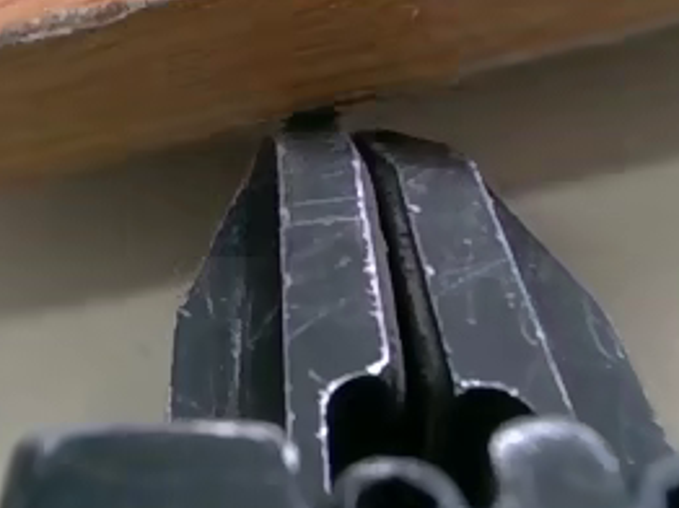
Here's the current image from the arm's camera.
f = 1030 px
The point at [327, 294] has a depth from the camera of 7.1 cm.
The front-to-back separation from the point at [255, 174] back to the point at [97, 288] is 2.4 cm.
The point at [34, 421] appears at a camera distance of 10.9 cm.
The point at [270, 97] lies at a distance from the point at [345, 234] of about 2.2 cm.
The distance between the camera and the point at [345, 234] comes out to 7.8 cm.
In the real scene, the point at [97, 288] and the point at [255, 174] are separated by 3.3 cm, point to point.
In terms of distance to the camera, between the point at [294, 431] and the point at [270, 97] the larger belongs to the point at [270, 97].
